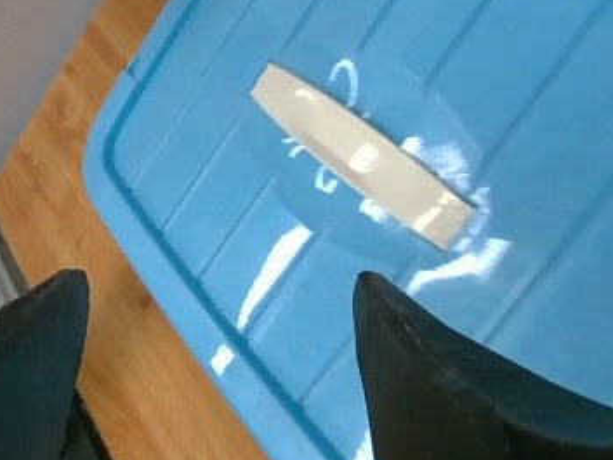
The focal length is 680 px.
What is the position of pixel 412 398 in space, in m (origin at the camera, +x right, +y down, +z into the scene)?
(0.015, 0.025, 0.103)

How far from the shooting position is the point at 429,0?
28.5 centimetres

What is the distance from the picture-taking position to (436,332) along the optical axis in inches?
4.27

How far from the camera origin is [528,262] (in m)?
0.239

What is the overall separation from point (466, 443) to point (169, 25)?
1.151 feet

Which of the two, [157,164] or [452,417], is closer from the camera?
[452,417]

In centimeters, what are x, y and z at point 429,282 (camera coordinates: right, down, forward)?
(4.6, 1.9, 25.9)

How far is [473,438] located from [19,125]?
2.831 feet

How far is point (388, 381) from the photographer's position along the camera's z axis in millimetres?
119

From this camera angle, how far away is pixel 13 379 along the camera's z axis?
0.330 ft

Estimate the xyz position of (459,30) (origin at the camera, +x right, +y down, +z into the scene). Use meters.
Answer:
(0.061, -0.080, 0.273)

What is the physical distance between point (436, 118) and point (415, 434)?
18.9 centimetres

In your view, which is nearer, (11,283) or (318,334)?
(318,334)

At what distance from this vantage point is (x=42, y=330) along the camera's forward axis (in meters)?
0.114

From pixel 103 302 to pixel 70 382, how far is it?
538 mm

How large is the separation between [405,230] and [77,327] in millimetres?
158

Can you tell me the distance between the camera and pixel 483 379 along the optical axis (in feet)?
0.295

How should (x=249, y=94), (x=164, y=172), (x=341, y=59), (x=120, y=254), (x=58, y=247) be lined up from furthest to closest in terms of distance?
1. (x=58, y=247)
2. (x=120, y=254)
3. (x=164, y=172)
4. (x=249, y=94)
5. (x=341, y=59)

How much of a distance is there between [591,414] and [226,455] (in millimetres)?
480

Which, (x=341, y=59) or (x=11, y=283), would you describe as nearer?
(x=341, y=59)

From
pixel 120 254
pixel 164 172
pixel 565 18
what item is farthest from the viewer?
pixel 120 254

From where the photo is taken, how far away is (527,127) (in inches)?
9.81

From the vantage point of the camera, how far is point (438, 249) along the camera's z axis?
0.260 metres
